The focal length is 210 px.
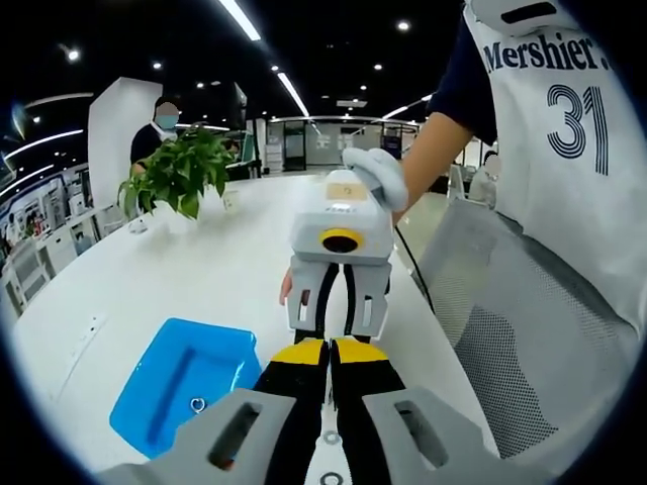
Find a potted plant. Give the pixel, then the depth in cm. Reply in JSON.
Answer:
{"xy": [183, 172], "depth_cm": 43.0}

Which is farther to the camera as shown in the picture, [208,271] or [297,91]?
[297,91]

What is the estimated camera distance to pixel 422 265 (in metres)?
0.370

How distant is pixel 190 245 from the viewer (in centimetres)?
50.6

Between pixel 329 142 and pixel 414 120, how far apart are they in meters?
2.551

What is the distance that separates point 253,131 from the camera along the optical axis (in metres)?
1.586

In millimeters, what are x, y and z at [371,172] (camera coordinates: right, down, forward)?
(34, -53, 149)

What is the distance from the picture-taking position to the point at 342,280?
0.364 m

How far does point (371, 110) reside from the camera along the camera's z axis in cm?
470.3

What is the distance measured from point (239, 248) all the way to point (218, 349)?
31.4 cm

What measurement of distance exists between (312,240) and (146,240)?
71.2 centimetres

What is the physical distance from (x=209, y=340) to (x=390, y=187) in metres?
0.242

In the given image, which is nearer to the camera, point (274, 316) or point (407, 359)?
point (407, 359)

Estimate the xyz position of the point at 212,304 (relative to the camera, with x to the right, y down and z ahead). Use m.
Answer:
(-0.181, 0.099, 0.300)

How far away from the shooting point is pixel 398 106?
175.87 inches

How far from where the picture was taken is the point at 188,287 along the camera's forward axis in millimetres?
336

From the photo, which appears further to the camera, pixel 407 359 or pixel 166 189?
pixel 166 189

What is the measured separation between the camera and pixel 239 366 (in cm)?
20.2
